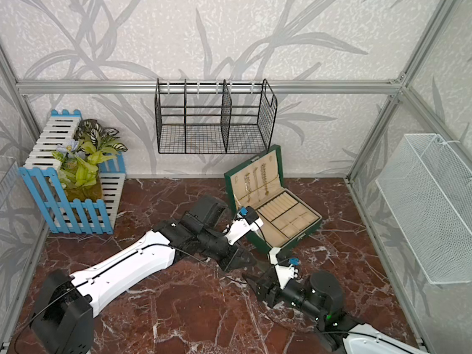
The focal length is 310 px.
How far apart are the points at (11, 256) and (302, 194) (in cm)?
102.8
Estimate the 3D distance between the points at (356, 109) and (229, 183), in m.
0.517
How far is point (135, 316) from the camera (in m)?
0.883
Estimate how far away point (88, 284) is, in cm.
46.5
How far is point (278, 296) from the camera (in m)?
0.731
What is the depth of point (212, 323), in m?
0.872
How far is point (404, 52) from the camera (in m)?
0.905
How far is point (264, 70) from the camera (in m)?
0.950
